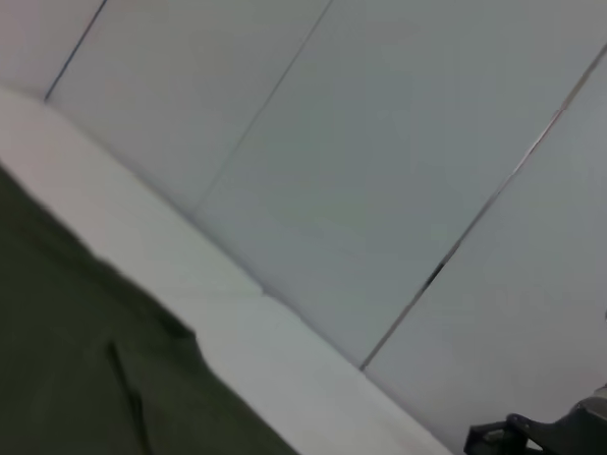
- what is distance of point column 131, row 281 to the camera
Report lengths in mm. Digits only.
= 611
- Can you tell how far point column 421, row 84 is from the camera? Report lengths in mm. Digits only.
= 847
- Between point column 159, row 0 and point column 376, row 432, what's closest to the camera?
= point column 376, row 432
